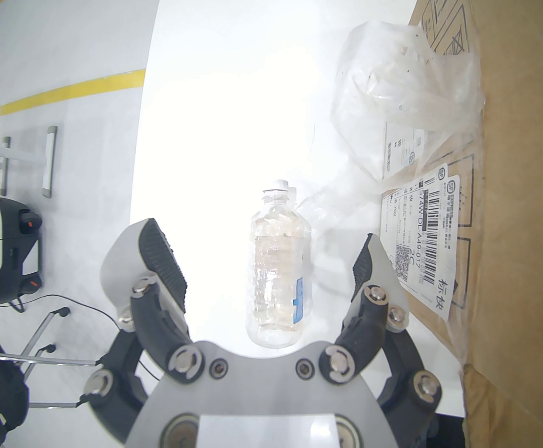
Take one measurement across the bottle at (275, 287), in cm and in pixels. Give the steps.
Real size ≈ 18.8 cm
Edges: (273, 347), (281, 180)
Size in pixels = √((281 − 273)² + (347 − 180)²) = 167 px
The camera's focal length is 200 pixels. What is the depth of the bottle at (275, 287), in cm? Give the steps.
Distance from the camera = focal length × real size / size in pixels = 200 × 18.8 / 167 = 22.5 cm
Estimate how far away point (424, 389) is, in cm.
6.2
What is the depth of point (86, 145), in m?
1.115
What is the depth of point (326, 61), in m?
0.241
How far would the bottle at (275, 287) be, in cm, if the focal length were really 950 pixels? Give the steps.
Distance from the camera = focal length × real size / size in pixels = 950 × 18.8 / 167 = 106.9 cm
